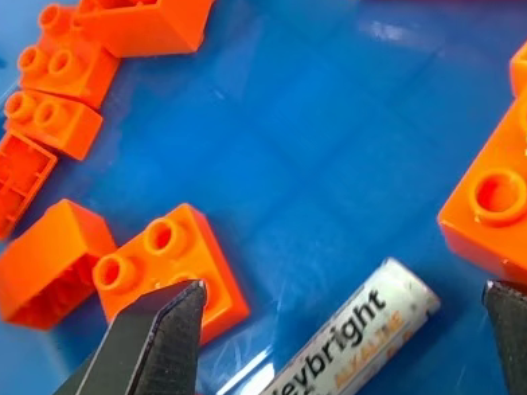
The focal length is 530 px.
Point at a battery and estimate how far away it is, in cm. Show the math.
Location: (335, 360)
Edges: (306, 343), (356, 392)
Size in pixels = √((356 − 306)² + (392 − 343)²) = 70 px
Physical size ≈ 1.4 cm
Distance from the camera = focal length × physical size / size in pixels = 530 × 1.4 / 70 = 10.6 cm
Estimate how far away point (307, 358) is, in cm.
10.8
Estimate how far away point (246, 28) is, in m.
0.159
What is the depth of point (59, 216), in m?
0.141
